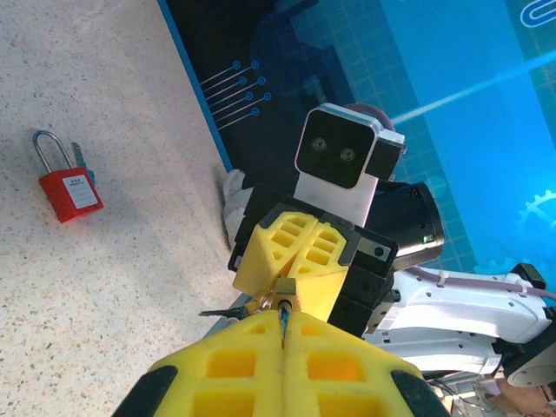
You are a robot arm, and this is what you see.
**How distant is the spot at x=40, y=356 from the spot at x=518, y=30 in inches?**
I'd say 32.6 in.

**dist the spot at x=258, y=220 to the spot at x=327, y=192 in inches?**
Looks like 1.9 in.

**What's the depth of the spot at x=40, y=356 in this frame in inches?**
It's roughly 10.0 in from the lens.

